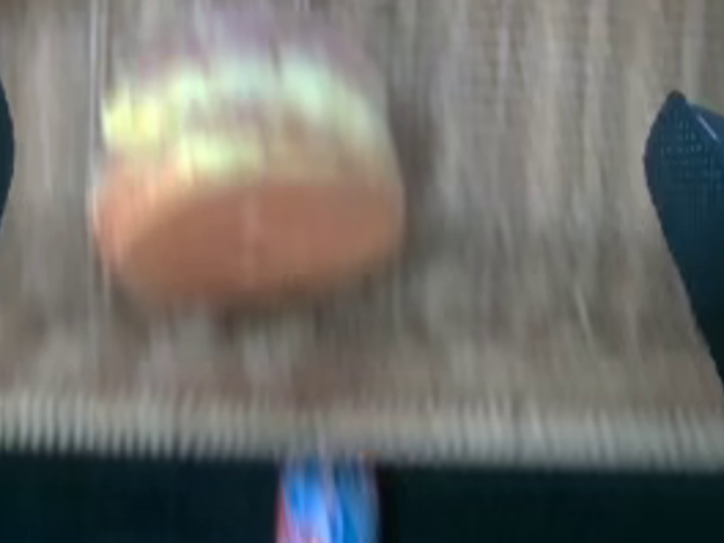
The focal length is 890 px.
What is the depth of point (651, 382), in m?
0.228
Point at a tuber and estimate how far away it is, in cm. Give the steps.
Pixel: (248, 182)
Edge pixels: (93, 166), (391, 141)
Size in pixels = √((391 − 93)² + (166 − 141)²) = 299 px
True size ≈ 6.8 cm
Depth = focal length × true size ÷ size in pixels = 890 × 6.8 ÷ 299 = 20.2 cm
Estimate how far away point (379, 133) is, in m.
0.198
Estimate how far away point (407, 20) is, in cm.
25.6
